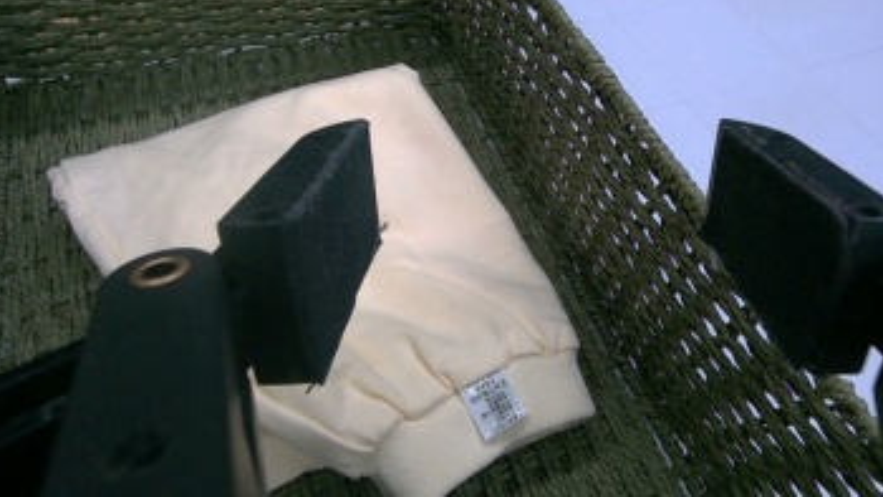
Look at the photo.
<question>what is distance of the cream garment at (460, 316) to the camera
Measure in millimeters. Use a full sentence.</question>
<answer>The distance from the camera to the cream garment at (460, 316) is 221 mm.</answer>
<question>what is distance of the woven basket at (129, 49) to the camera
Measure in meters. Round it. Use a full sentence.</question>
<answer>The woven basket at (129, 49) has a depth from the camera of 0.31 m.</answer>
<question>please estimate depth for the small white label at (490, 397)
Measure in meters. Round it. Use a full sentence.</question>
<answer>The estimated depth of the small white label at (490, 397) from the camera is 0.21 m.</answer>
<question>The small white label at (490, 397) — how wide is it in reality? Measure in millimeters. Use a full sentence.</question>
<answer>Edge to edge, the small white label at (490, 397) spans 19 mm.</answer>
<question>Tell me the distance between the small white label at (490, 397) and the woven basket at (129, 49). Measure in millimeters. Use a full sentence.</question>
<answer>Measured point to point, the small white label at (490, 397) and the woven basket at (129, 49) are 287 mm apart.</answer>
